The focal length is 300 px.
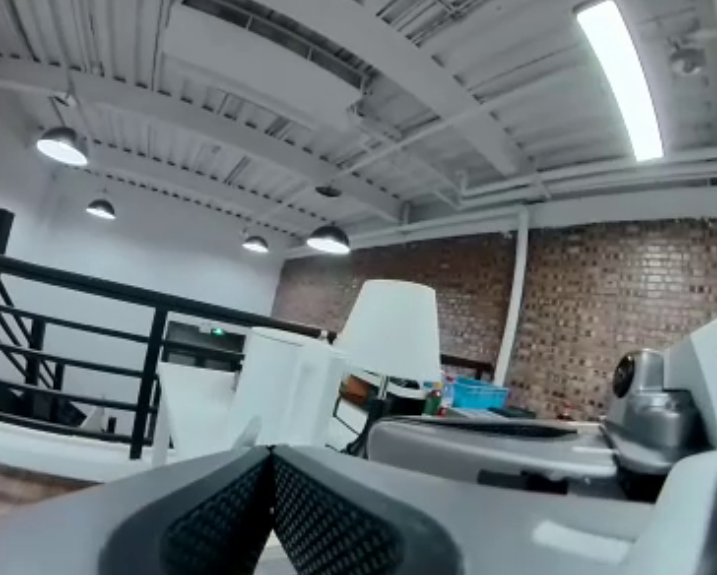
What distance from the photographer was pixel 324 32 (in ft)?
4.872

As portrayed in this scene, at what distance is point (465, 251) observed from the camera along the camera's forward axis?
355.4cm

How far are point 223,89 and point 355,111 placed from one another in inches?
41.18

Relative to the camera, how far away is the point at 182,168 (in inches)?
154.69

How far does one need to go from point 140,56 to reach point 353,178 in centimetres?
274.2

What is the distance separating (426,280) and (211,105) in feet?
10.458

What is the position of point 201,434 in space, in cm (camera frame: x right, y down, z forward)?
(-27.1, 27.2, 45.0)

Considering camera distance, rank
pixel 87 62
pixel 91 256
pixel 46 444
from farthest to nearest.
pixel 91 256
pixel 87 62
pixel 46 444

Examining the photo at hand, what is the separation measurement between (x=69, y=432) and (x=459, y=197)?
12.800 ft

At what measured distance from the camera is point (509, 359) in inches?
108.32

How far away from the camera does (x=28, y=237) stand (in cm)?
279.9

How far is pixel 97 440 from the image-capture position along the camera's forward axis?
1.019 meters

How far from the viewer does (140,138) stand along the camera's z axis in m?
3.085

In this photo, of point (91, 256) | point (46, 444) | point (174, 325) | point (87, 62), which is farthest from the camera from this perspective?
point (174, 325)

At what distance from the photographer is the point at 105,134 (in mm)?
2898

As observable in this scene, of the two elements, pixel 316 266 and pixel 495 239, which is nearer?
pixel 495 239

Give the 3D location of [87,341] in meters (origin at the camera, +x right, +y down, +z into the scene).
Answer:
(-4.114, 0.834, 3.290)

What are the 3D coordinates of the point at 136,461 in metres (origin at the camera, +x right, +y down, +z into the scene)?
(-1.017, 0.868, 1.026)

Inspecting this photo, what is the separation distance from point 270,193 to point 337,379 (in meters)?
4.926

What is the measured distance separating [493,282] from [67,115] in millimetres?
5449

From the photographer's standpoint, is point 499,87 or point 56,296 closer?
point 499,87

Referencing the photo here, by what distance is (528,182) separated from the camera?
2594 mm

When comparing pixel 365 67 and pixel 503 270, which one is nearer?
pixel 365 67
